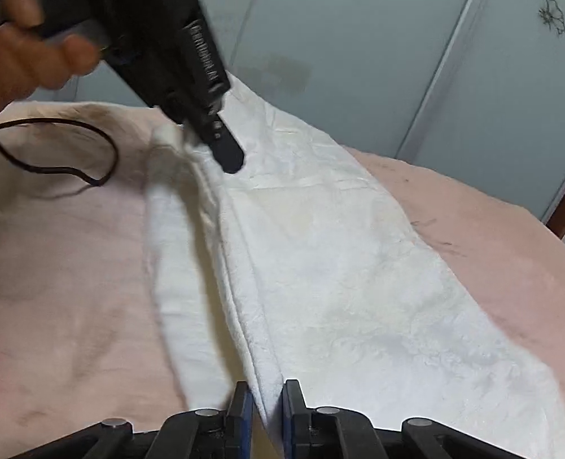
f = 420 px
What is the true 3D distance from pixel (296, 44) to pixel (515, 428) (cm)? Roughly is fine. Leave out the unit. 85
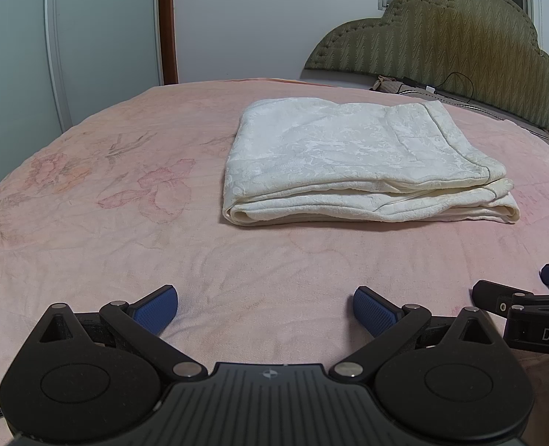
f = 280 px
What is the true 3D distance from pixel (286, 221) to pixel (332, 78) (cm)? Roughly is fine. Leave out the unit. 147
